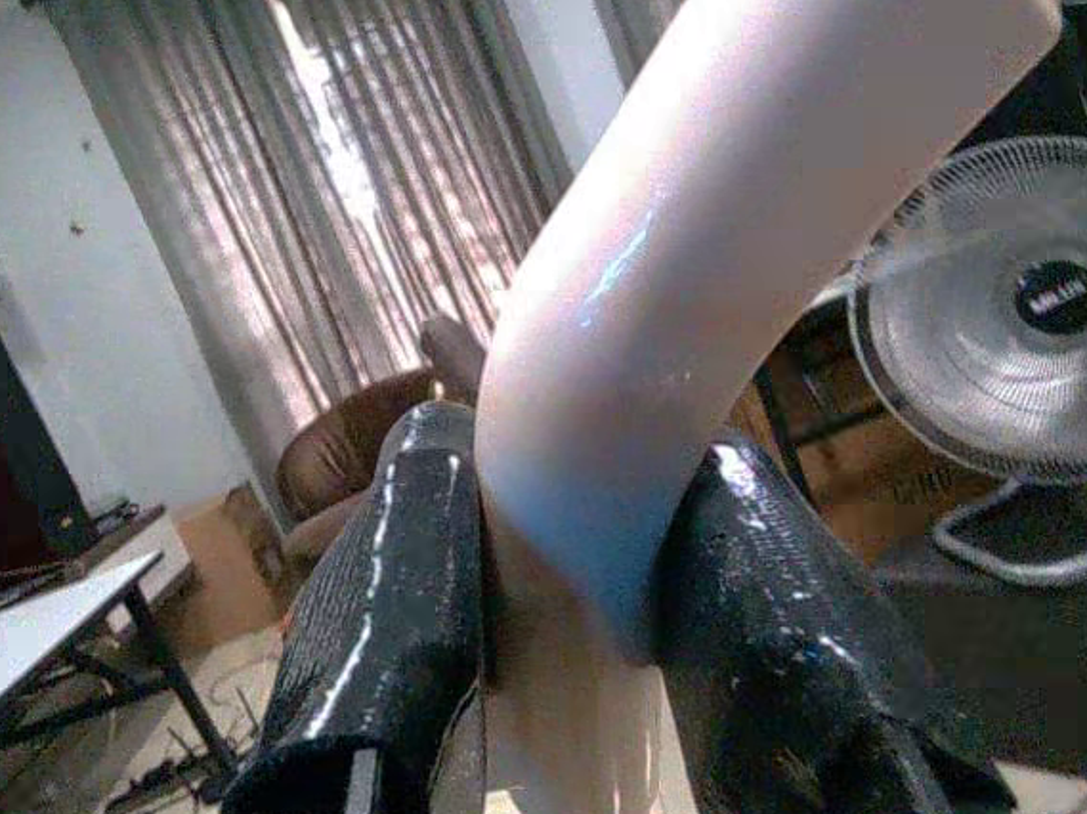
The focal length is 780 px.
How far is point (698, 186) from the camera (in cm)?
6.1
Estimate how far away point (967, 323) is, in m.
0.935
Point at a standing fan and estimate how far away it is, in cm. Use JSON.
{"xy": [1013, 335], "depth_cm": 92.5}
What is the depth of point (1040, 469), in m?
0.928
